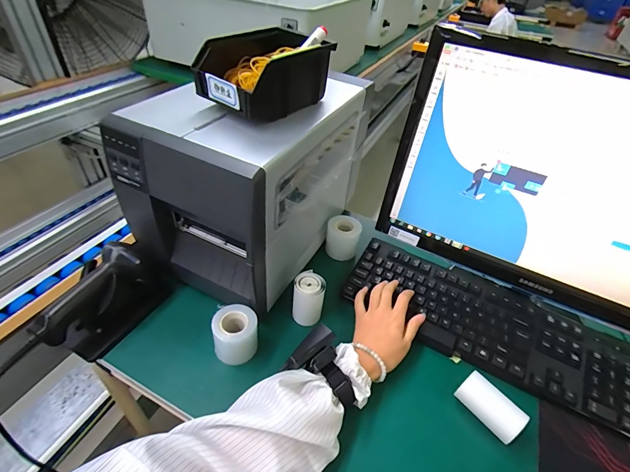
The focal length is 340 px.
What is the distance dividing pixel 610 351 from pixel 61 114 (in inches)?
48.53

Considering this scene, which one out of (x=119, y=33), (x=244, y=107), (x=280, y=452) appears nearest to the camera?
(x=280, y=452)

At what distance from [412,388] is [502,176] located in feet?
1.04

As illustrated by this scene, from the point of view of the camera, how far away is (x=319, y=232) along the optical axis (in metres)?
0.64

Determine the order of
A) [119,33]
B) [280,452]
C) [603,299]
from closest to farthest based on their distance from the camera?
1. [280,452]
2. [603,299]
3. [119,33]

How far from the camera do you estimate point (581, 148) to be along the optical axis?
411mm

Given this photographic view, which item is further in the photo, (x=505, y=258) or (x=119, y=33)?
(x=119, y=33)

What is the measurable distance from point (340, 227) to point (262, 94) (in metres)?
0.31

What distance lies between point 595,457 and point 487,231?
307mm

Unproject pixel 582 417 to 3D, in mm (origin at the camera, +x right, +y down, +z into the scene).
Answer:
(357, 242, 455)

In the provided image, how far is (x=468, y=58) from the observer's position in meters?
0.42

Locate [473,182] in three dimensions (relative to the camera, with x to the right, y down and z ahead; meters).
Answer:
(0.226, -0.077, 0.486)

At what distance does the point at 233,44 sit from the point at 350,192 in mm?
383

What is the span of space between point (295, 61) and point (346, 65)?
3.560 feet

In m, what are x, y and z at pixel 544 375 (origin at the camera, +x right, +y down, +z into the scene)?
(0.323, 0.197, 0.481)

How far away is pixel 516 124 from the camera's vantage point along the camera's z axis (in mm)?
428

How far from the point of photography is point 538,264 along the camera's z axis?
1.630 ft

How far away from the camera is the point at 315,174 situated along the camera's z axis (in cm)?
50.5

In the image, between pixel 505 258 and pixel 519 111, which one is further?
pixel 505 258

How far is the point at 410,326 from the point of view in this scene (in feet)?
1.65

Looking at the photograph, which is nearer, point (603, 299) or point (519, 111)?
point (519, 111)

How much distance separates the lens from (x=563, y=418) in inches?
17.76

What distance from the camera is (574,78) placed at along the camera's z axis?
381 mm
